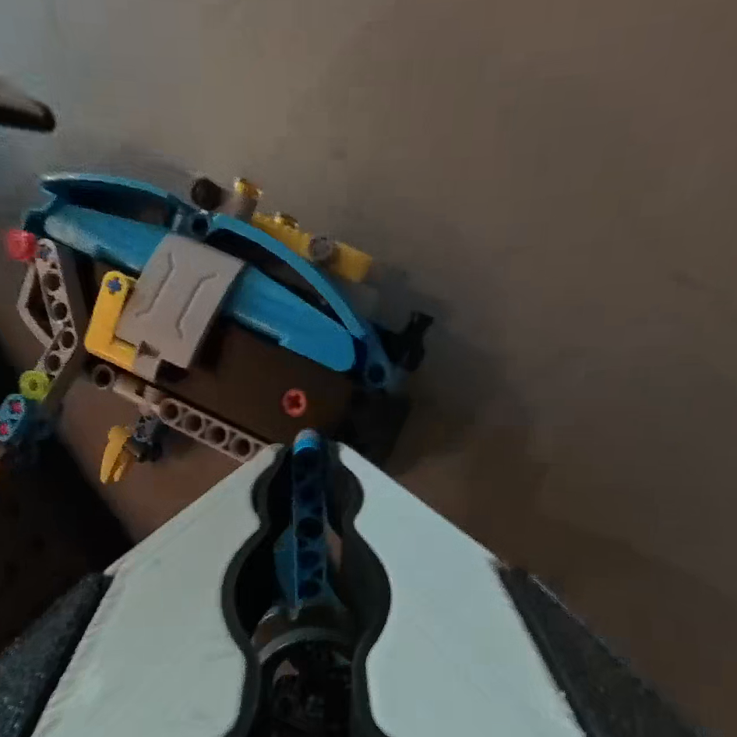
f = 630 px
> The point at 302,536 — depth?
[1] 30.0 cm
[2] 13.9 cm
[2] 13.9 cm
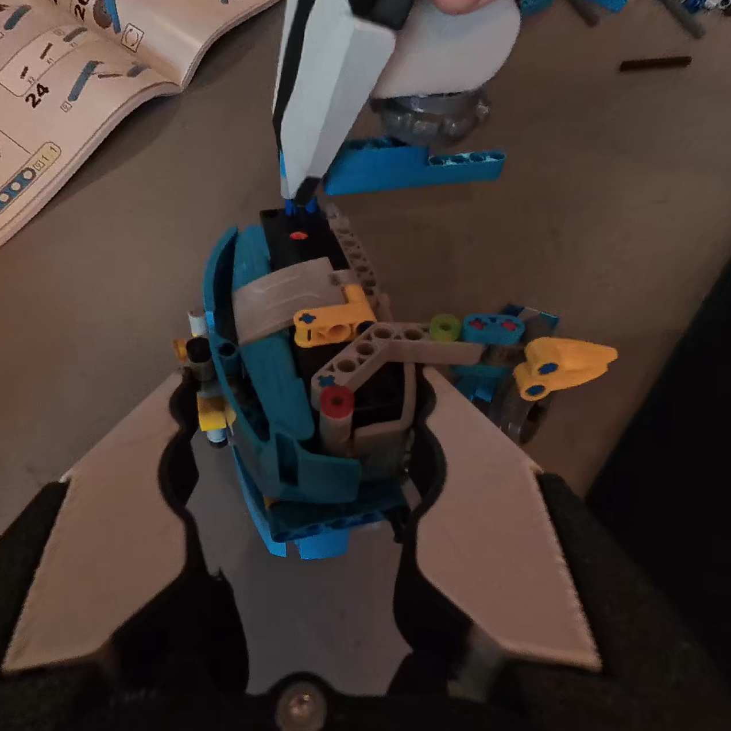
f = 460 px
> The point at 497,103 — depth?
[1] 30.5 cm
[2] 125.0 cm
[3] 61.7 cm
[1] 30.5 cm
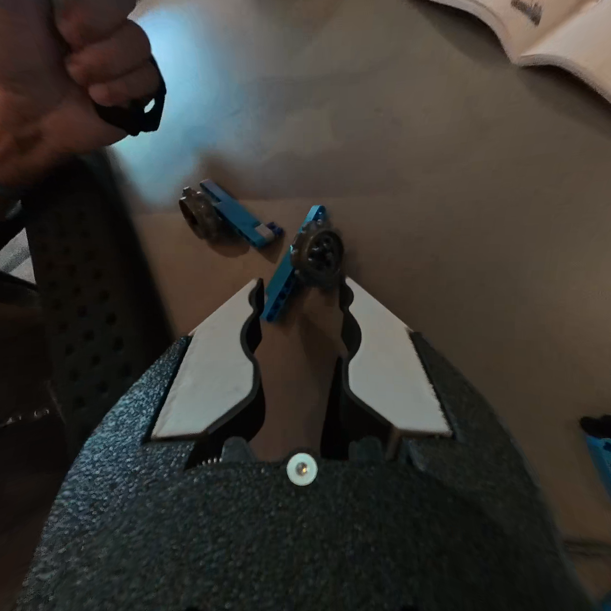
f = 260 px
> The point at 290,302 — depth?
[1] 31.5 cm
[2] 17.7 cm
[2] 17.7 cm
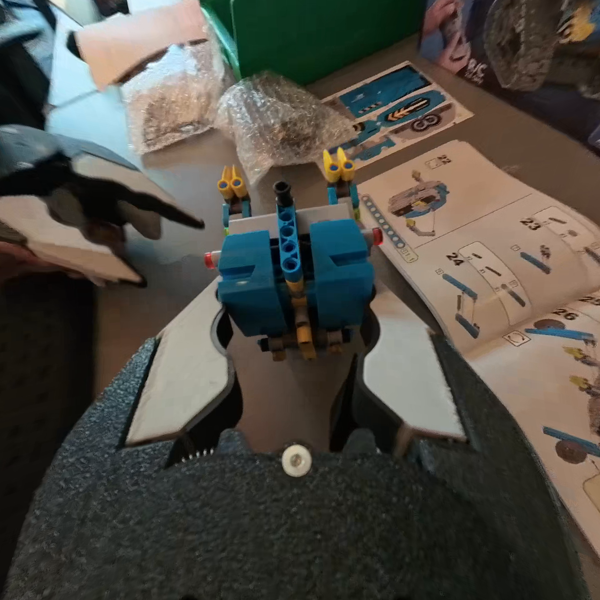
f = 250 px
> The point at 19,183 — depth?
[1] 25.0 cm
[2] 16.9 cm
[2] 16.9 cm
